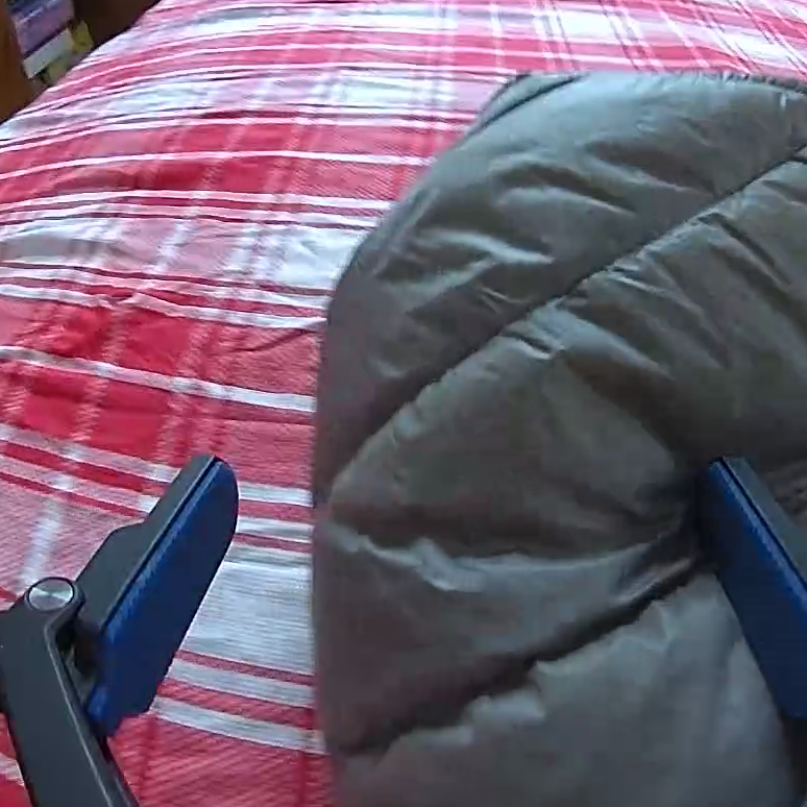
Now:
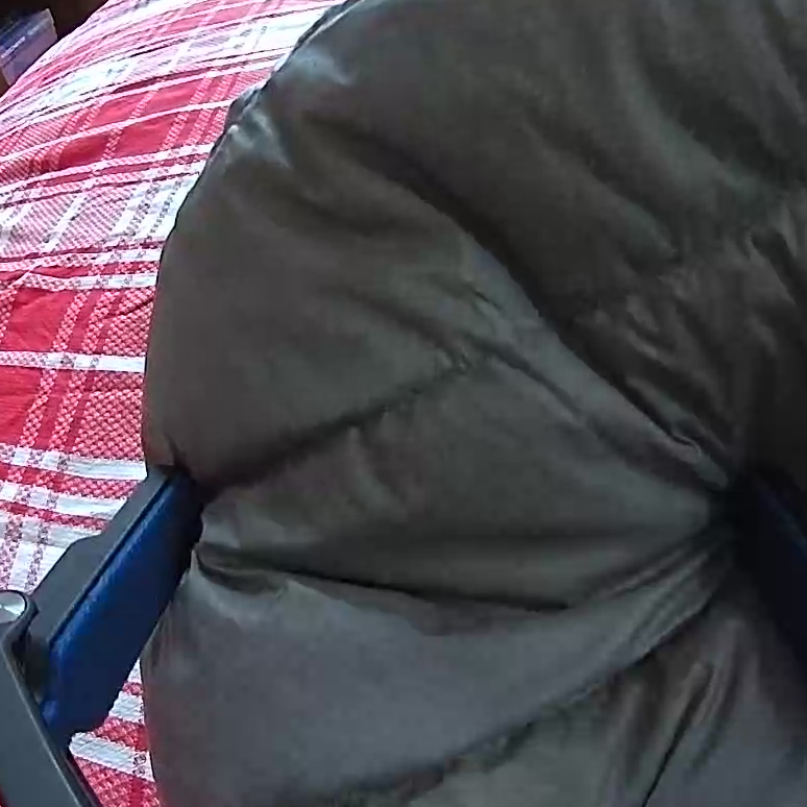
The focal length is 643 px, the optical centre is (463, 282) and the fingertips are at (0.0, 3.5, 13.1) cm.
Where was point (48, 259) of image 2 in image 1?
[158, 282]
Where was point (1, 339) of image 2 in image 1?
[118, 355]
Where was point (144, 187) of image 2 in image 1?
[252, 227]
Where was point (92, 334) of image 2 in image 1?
[219, 365]
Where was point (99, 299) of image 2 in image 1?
[222, 332]
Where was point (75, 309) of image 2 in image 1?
[199, 338]
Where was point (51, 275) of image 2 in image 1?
[165, 300]
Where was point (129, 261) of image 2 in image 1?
[249, 299]
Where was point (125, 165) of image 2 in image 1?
[228, 200]
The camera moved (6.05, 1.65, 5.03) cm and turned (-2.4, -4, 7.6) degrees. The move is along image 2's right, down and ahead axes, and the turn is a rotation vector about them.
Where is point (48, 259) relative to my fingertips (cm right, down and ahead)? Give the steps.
In image 1: (158, 282)
Lens distortion: too large to triangulate
Depth: about 24.7 cm
Right of the camera: about -18.8 cm
Down from the camera: about -1.1 cm
From the fingertips = (right, down, depth) - fingertips = (-18.8, -1.1, 24.7) - (0.0, 3.5, 13.1) = (-18.8, -4.6, 11.6) cm
Between the fingers? no
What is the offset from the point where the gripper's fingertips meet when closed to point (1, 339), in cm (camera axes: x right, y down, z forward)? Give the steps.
In image 1: (118, 355)
Lens distortion: too large to triangulate
Depth: about 21.5 cm
Right of the camera: about -19.2 cm
Down from the camera: about 2.3 cm
From the fingertips = (right, down, depth) - fingertips = (-19.2, 2.3, 21.5) - (0.0, 3.5, 13.1) = (-19.2, -1.2, 8.4) cm
Between the fingers? no
